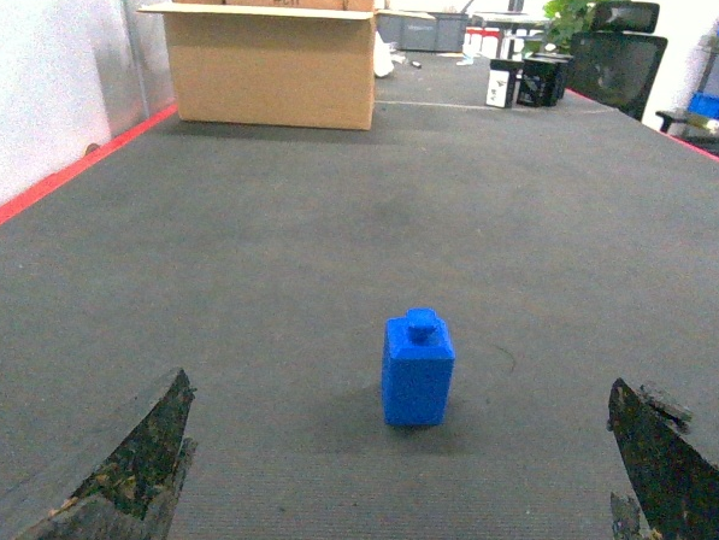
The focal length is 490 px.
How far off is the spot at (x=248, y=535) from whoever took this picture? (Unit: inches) 11.5
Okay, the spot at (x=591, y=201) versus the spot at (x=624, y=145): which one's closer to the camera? spot at (x=591, y=201)
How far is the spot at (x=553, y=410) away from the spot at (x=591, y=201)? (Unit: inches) 21.2
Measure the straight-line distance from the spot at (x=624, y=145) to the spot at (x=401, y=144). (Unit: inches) 21.4
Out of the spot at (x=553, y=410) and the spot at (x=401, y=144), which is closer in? spot at (x=553, y=410)
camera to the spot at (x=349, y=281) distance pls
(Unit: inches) 21.7
